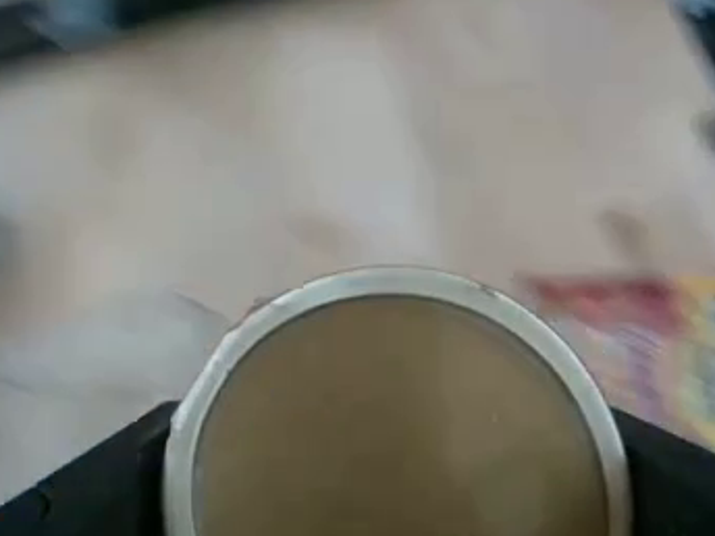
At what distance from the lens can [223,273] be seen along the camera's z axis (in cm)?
40.9

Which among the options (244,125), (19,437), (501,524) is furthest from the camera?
(244,125)

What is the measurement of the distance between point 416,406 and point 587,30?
1.445ft

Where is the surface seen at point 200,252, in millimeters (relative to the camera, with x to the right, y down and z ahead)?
(-99, -10, 419)

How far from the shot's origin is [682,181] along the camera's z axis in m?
0.397

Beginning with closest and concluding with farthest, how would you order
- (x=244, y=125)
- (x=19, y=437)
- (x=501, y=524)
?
(x=501, y=524) < (x=19, y=437) < (x=244, y=125)

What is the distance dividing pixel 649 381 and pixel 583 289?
0.063 meters

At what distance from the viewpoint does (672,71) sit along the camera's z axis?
0.434 metres

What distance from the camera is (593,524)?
7.7 centimetres

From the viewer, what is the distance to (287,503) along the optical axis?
0.076 m

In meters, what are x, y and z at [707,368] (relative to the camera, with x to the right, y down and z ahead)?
(0.155, 0.045, 0.307)

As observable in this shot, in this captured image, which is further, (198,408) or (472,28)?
(472,28)

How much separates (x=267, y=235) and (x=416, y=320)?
0.344 meters

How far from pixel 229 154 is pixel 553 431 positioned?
40.0 cm

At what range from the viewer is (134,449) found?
0.082 metres

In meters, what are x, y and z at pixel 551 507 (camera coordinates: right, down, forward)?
(0.022, 0.027, 0.077)

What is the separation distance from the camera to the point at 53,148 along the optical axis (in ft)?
1.572

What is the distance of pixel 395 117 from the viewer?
17.61 inches

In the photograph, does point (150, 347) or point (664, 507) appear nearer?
point (664, 507)

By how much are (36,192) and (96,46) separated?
0.445 ft

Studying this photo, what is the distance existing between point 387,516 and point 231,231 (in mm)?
361

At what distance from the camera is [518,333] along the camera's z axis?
81 mm

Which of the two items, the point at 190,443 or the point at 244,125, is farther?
the point at 244,125
